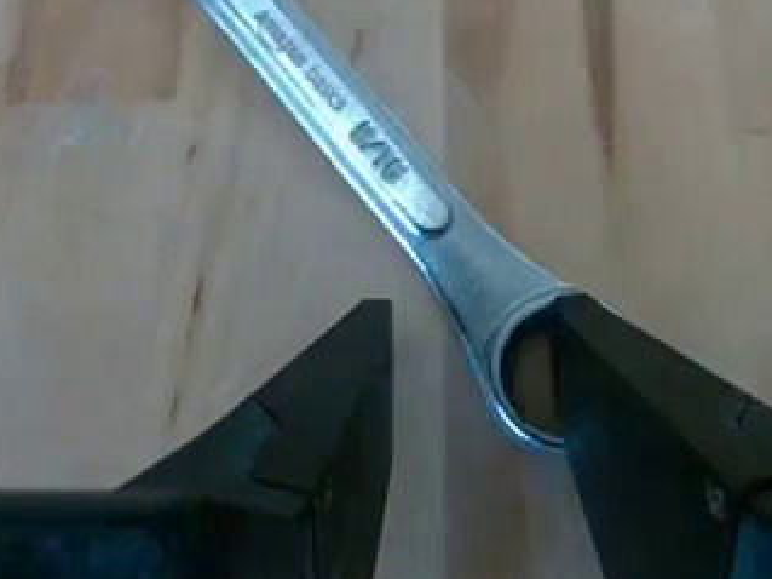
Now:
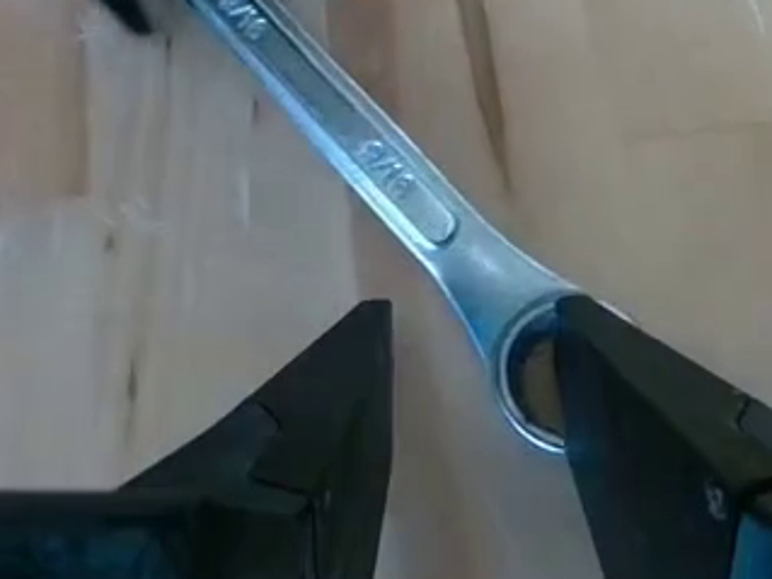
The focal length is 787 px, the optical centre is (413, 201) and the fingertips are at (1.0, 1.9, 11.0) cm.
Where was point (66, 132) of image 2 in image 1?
[158, 32]
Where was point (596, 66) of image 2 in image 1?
[715, 51]
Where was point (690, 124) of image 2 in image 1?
out of view
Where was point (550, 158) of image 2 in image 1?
[656, 136]
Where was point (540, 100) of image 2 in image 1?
[653, 76]
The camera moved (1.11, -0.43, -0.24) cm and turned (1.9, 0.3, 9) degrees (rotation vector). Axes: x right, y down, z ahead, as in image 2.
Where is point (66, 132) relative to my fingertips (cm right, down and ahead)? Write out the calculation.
In image 1: (158, 32)
Lens distortion: small
With the camera's turn undone = (158, 32) rotated by (-1.9, -0.3, -9) degrees = (134, 101)
Shift in x = 134 − 66 = 68 px
Pixels from centre = 134 − 413 = -279 px
Depth = (focal length × move right − pixels from centre × move ahead) ÷ shift = (787 × 1.11 − (-279) × (-0.24)) ÷ 68 = (873.57 − 66.96) ÷ 68 = 806.61 ÷ 68 = 11.9 cm
Right of the camera = (x − centre x) × depth ÷ focal length = (66 − 413) × 11.9 ÷ 787 = -5.2 cm
Down from the camera = (y − centre y) × depth ÷ focal length = (132 − 201) × 11.9 ÷ 787 = -1.0 cm
From the fingertips = (right, down, depth) − fingertips = (-5.2, -1.0, 11.9) − (1.0, 1.9, 11.0) = (-6.2, -2.9, 0.9) cm
Between the fingers? no
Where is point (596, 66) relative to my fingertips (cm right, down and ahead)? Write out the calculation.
In image 1: (715, 51)
Lens distortion: small
With the camera's turn undone = (715, 51) rotated by (-1.9, -0.3, -9) degrees = (683, 33)
Shift in x = 683 − 596 = 87 px
Pixels from centre = 683 − 413 = 270 px
Depth = (focal length × move right − pixels from centre × move ahead) ÷ shift = (787 × 1.11 − 270 × (-0.24)) ÷ 87 = (873.57 − (-64.8)) ÷ 87 = 938.37 ÷ 87 = 10.8 cm
Right of the camera = (x − centre x) × depth ÷ focal length = (596 − 413) × 10.8 ÷ 787 = 2.5 cm
Down from the camera = (y − centre y) × depth ÷ focal length = (66 − 201) × 10.8 ÷ 787 = -1.9 cm
From the fingertips = (right, down, depth) − fingertips = (2.5, -1.9, 10.8) − (1.0, 1.9, 11.0) = (1.5, -3.8, -0.2) cm
Between the fingers? no
